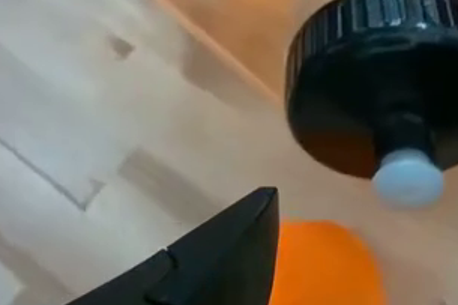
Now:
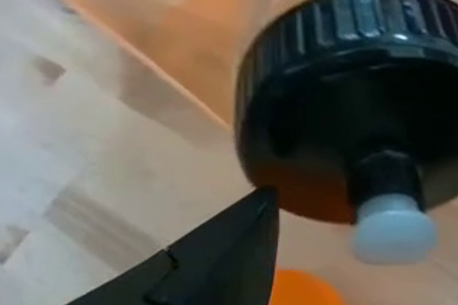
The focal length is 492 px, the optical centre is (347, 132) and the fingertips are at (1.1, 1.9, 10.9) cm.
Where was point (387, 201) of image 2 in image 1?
[405, 154]
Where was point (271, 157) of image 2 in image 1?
[313, 120]
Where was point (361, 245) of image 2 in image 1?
[382, 191]
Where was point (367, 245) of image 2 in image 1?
[387, 190]
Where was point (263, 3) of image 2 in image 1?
out of view
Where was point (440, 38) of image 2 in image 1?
[452, 28]
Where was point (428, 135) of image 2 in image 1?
[441, 106]
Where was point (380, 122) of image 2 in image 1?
[402, 93]
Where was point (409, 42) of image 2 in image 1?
[427, 31]
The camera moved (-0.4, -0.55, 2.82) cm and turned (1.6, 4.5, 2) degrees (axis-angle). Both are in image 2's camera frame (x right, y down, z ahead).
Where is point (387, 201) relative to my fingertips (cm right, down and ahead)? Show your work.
In image 1: (405, 154)
Lens distortion: small
Corrected for the turn = (405, 154) rotated by (-1.6, -4.5, -2) degrees = (367, 166)
Shift in y = 166 - 201 = -35 px
Pixels from centre = 166 - 132 = 34 px
Depth = (focal length · move down - pixels from centre · move ahead) / shift = (492 · (-0.55) - 34 · 2.82) / (-35) = (-270.6 - 95.88) / (-35) = -366.48 / (-35) = 10.5 cm
Right of the camera = (x - centre x) · depth / focal length = (387 - 347) · 10.5 / 492 = 0.9 cm
Down from the camera = (y - centre y) · depth / focal length = (201 - 132) · 10.5 / 492 = 1.5 cm
Offset = (right, down, depth) - fingertips = (0.9, 1.5, 10.5) - (1.1, 1.9, 10.9) = (-0.2, -0.4, -0.4) cm
If I closed now, would that point be between the fingertips? yes
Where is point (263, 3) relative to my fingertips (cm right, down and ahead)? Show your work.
In image 1: out of view, so can't triangulate
Estimated depth ≈ 11.5 cm
Right of the camera = (x - centre x) · depth / focal length = (263 - 347) · 11.5 / 492 = -2.0 cm
Down from the camera = (y - centre y) · depth / focal length = (3 - 132) · 11.5 / 492 = -3.0 cm
Offset = (right, down, depth) - fingertips = (-2.0, -3.0, 11.5) - (1.1, 1.9, 10.9) = (-3.1, -4.9, 0.6) cm
If I closed now, would that point be between the fingertips? no
